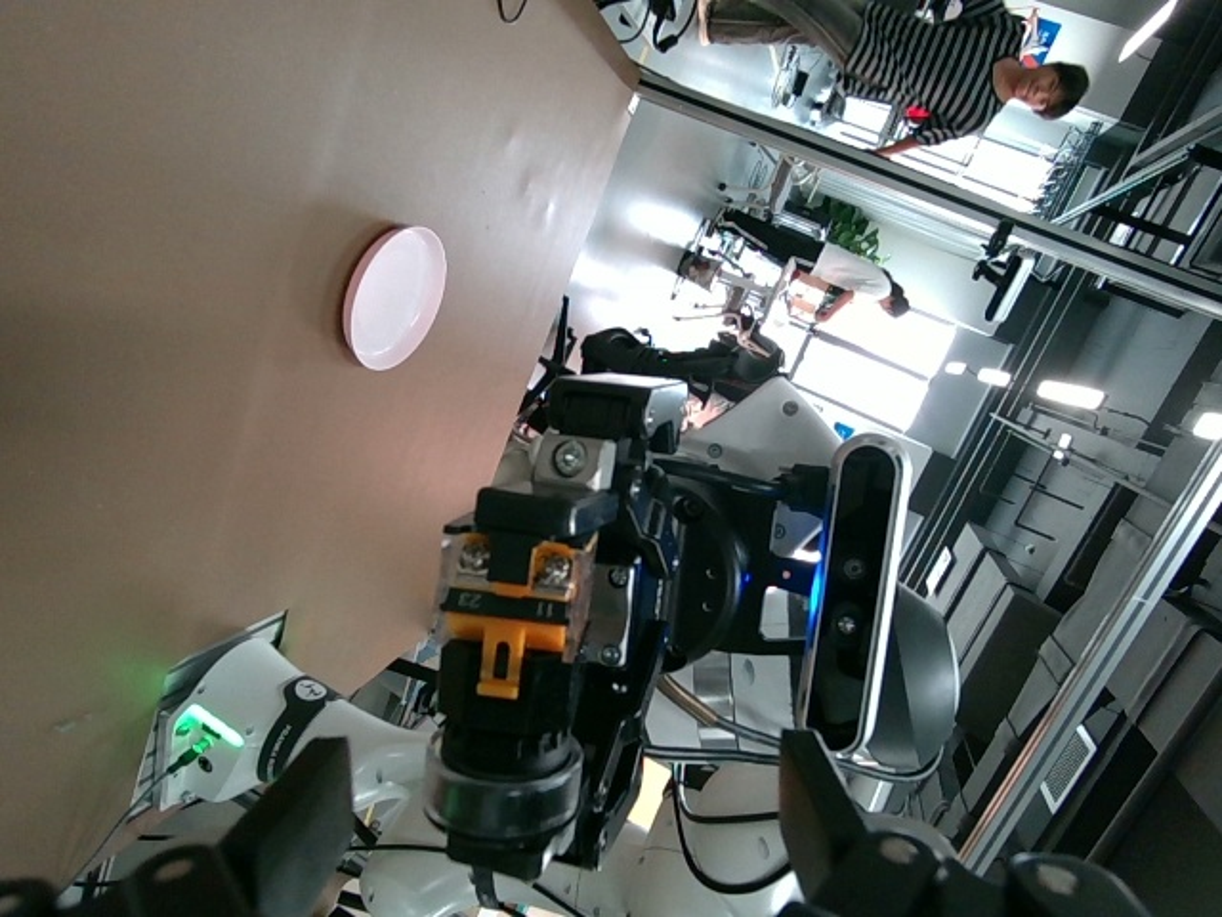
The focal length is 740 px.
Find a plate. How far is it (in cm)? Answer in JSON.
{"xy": [396, 285], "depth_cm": 91.9}
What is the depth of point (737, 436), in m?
0.217
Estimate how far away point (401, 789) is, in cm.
86.9
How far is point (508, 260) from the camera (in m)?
1.198
